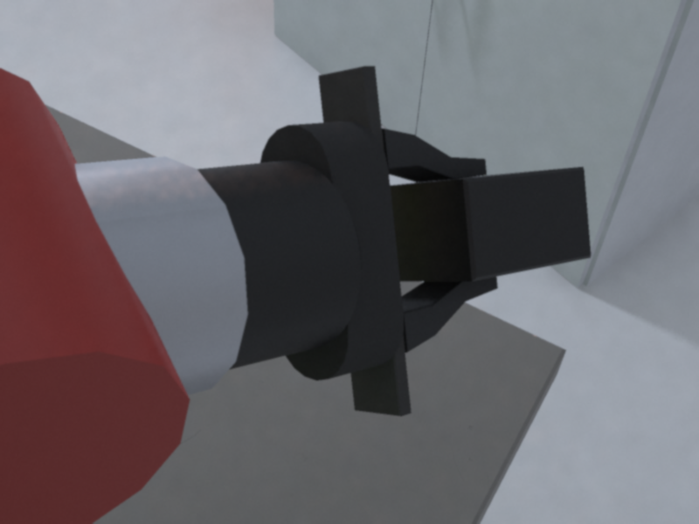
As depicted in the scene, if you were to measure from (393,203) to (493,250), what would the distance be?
0.140 ft

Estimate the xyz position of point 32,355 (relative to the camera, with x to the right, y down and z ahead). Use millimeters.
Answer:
(-66, 20, 231)

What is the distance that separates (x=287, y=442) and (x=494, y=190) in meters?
0.213

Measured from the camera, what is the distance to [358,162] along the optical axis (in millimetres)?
360

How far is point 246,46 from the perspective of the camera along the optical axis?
197.8 cm

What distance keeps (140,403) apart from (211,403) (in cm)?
30.6

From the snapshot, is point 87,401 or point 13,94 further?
point 13,94

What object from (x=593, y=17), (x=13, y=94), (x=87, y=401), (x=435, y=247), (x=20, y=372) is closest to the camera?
(x=20, y=372)

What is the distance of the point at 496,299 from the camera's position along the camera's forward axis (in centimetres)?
168.2

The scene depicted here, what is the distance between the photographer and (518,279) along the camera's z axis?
170.5 cm

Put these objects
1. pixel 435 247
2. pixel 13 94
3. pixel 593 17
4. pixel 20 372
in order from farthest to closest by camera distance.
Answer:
pixel 593 17 → pixel 435 247 → pixel 13 94 → pixel 20 372

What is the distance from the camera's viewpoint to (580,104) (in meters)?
1.459

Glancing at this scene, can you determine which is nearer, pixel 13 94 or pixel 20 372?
pixel 20 372

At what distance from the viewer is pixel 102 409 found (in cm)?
25.8

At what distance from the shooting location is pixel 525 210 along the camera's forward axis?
40.8 cm

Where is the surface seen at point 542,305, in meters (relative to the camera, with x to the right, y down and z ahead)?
(0.291, 0.065, 1.679)

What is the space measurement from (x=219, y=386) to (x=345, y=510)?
93mm

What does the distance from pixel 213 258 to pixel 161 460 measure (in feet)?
0.182

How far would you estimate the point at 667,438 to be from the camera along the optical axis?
5.105 feet

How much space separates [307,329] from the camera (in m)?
0.338

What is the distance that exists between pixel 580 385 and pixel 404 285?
1.047m

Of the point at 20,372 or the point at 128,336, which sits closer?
the point at 20,372

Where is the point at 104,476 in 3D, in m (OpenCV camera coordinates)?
(-0.062, 0.055, 0.283)
